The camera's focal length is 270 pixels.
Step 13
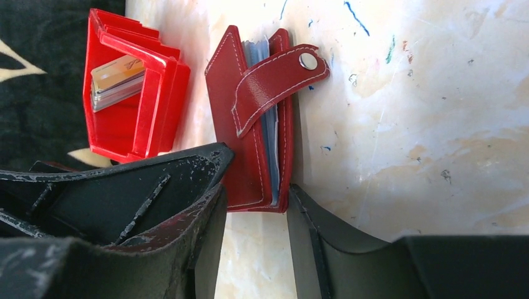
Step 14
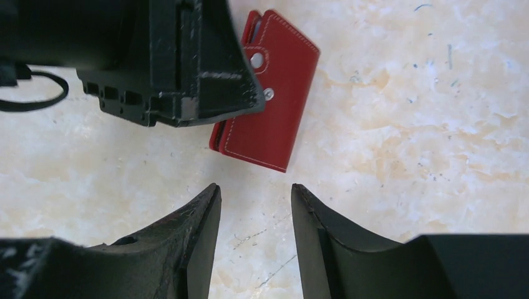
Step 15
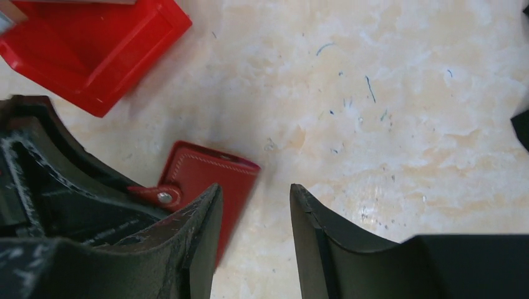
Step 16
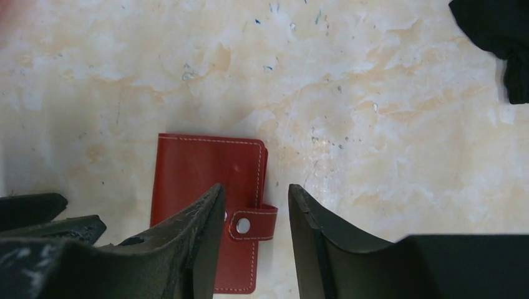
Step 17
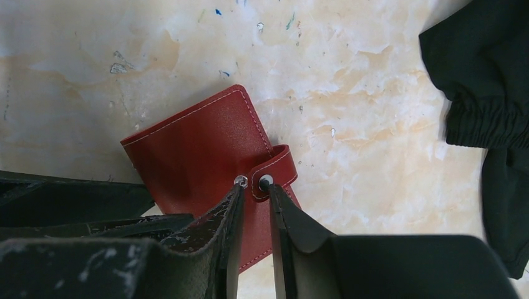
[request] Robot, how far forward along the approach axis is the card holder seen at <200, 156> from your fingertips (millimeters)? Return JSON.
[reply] {"estimate_mm": 13}
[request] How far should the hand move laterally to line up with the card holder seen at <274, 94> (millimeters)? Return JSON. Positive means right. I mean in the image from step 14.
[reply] {"right_mm": 11}
